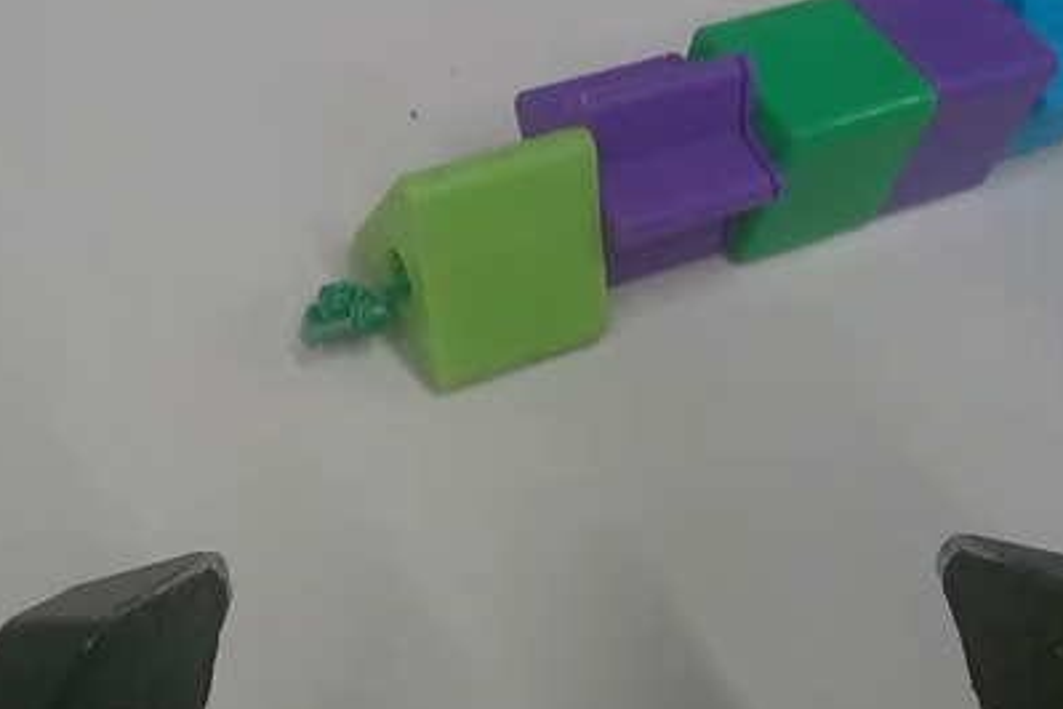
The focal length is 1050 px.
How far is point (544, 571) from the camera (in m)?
0.15
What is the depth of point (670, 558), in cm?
15.8
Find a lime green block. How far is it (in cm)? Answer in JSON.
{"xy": [845, 107], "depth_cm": 17.6}
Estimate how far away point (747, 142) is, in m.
0.18
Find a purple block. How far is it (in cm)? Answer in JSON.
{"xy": [987, 67], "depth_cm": 18.4}
